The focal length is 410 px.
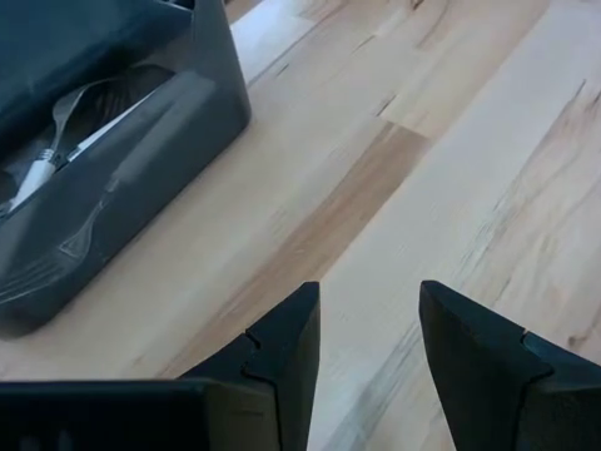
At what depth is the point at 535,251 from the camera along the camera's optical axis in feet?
0.537

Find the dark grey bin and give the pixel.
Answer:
[65, 163]

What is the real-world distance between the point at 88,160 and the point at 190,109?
0.175 ft

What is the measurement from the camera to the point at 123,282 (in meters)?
0.205

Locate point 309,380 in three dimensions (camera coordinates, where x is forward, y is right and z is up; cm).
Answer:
(8.6, 0.2, -3.3)

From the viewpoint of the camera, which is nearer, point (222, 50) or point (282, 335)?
point (282, 335)

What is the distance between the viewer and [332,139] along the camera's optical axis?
0.225m

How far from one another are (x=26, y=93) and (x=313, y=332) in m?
0.275

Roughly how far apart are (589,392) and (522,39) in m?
0.254

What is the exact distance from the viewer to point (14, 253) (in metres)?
0.175

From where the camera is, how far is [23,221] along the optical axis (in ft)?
0.561

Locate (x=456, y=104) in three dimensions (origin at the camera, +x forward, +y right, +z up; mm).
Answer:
(219, 86, 67)

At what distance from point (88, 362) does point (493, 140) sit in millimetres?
219

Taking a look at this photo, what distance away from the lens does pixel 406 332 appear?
0.159 m

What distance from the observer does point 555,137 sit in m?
0.192

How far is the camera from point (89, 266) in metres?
0.205

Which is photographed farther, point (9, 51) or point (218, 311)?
point (9, 51)

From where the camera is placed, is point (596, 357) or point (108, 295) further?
point (108, 295)
